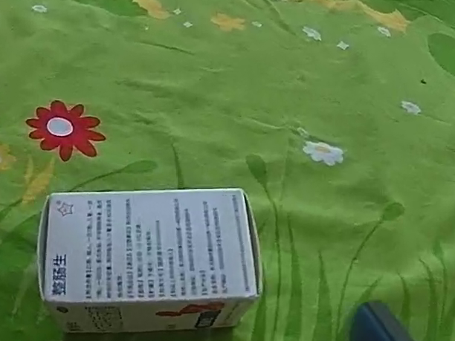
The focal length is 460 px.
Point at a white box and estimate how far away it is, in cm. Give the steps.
Pixel: (150, 261)
Opposite edges: (37, 264), (260, 258)
Size in the image = √((260 − 37)² + (264 − 258)²) = 223 px
Real size ≈ 7.0 cm
Depth = focal length × real size / size in the image = 460 × 7.0 / 223 = 14.4 cm
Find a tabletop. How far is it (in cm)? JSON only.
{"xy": [239, 64], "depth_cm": 25.1}
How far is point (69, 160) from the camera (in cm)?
20.7
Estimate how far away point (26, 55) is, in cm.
24.5
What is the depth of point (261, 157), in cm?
21.4
